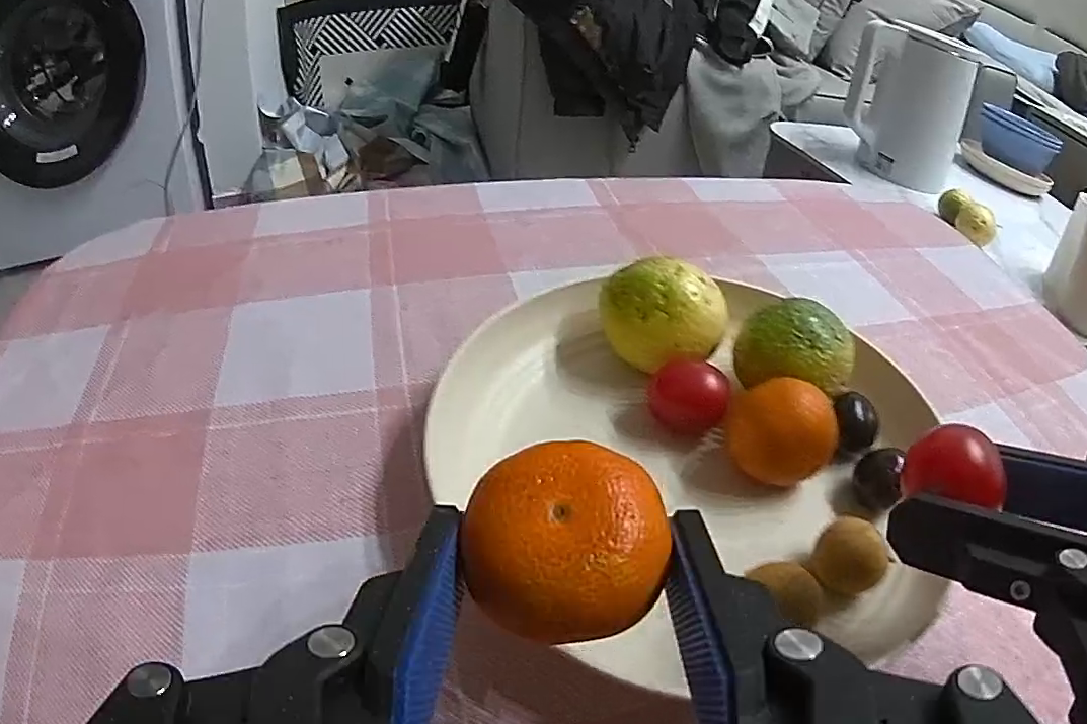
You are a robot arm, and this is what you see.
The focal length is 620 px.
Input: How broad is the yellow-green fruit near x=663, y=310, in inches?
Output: 2.0 inches wide.
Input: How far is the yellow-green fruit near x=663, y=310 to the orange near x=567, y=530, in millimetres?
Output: Around 143 millimetres, point to point.
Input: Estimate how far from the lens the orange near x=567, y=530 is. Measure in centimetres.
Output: It's 10.8 centimetres away.
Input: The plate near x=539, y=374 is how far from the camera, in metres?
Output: Depth: 0.258 metres.
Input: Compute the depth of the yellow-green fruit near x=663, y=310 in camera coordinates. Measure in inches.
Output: Its depth is about 9.3 inches.
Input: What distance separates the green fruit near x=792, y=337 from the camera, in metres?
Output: Close to 0.225 metres.
